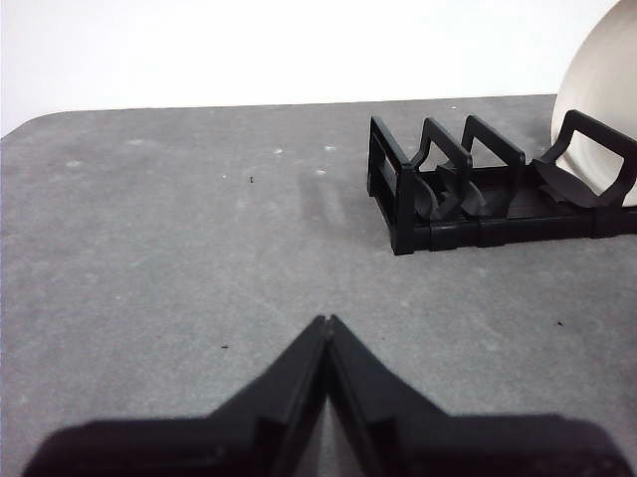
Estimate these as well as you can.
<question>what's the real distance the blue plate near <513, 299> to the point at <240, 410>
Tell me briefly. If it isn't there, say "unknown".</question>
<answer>unknown</answer>
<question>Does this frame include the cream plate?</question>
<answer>yes</answer>
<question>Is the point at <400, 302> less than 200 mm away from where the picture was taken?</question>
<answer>no</answer>
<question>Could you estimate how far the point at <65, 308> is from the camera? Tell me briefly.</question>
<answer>Somewhere near 314 mm.</answer>
